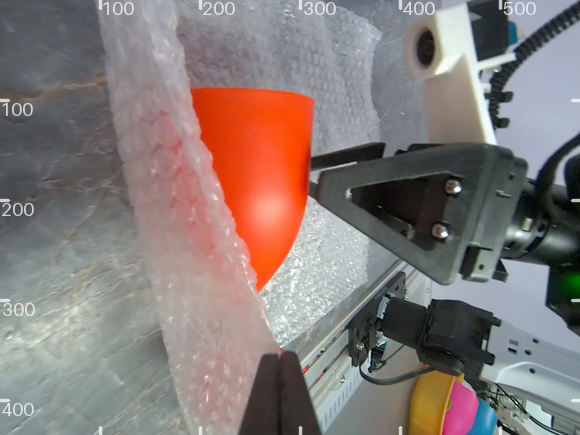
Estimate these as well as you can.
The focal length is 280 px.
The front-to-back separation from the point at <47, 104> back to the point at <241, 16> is 7.7 cm.
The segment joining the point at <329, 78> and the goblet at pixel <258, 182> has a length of 21.6 cm.
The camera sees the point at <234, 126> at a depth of 11.5 cm.
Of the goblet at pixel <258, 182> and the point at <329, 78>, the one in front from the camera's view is the goblet at pixel <258, 182>.
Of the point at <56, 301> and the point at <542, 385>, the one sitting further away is the point at <542, 385>.
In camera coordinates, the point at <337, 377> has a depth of 39.6 cm.
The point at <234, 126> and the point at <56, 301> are 12.4 cm apart.
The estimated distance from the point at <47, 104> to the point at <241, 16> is 14.0 cm.
